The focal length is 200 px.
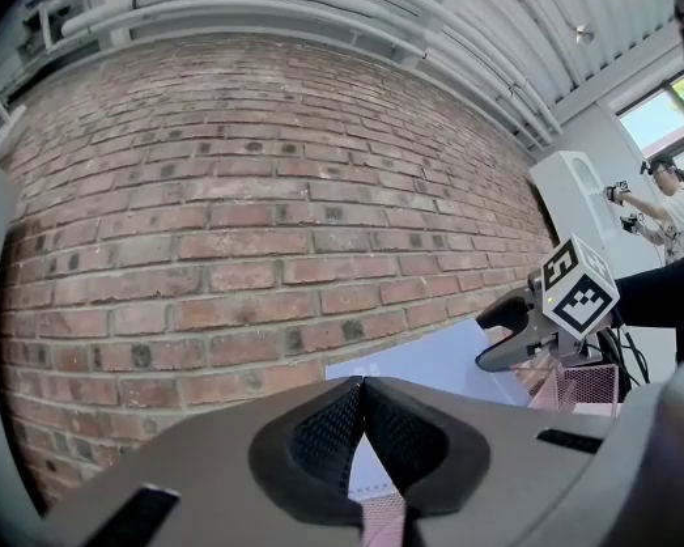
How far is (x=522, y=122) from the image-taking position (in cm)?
111.4

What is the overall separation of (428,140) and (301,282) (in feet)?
2.353

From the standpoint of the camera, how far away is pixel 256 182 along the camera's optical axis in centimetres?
37.7

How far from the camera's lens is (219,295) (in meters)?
0.303

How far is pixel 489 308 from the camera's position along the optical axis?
0.879ft

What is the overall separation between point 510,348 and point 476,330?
65mm

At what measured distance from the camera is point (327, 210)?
0.408 metres

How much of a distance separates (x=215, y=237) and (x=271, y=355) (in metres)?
0.224

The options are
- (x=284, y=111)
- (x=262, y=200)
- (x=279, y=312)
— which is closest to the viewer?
(x=279, y=312)

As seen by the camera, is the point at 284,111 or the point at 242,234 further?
the point at 284,111

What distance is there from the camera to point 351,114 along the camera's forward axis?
1.748 feet

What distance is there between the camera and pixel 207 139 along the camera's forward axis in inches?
14.49

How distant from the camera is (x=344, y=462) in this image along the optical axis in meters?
0.075

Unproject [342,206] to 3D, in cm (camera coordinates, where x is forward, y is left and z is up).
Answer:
(42.2, 0.2, 14.8)

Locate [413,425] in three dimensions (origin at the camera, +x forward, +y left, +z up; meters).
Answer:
(0.059, -0.025, -0.057)

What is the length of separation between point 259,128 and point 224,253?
33.1 centimetres

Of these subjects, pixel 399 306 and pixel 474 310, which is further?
pixel 474 310

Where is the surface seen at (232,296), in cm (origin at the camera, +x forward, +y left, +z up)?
(30.9, 18.1, -3.6)

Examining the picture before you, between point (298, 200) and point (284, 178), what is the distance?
0.208 feet

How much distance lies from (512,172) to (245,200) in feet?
4.882

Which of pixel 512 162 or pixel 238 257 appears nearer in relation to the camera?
pixel 238 257

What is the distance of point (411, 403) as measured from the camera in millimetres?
66

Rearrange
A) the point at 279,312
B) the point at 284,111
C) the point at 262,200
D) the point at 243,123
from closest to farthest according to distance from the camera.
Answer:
the point at 279,312 → the point at 262,200 → the point at 243,123 → the point at 284,111
